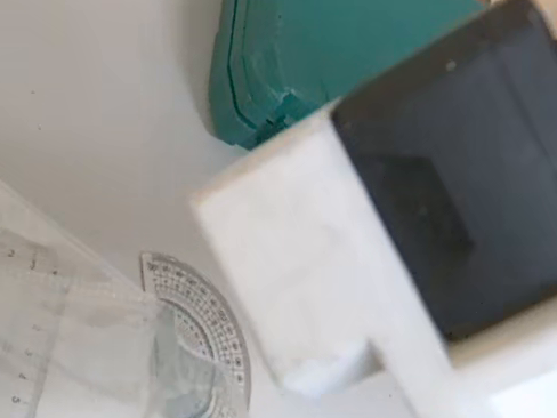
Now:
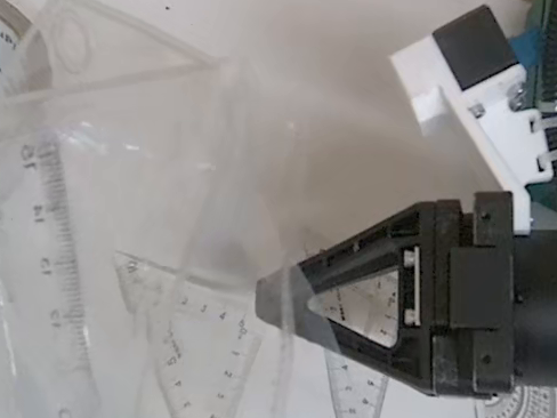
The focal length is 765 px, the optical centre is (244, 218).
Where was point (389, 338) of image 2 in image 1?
moved
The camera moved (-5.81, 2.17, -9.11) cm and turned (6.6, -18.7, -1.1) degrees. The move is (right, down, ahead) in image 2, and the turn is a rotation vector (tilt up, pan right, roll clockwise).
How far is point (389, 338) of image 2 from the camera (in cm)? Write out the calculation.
In image 1: it moved, so can't triangulate
Depth ~ 32.1 cm
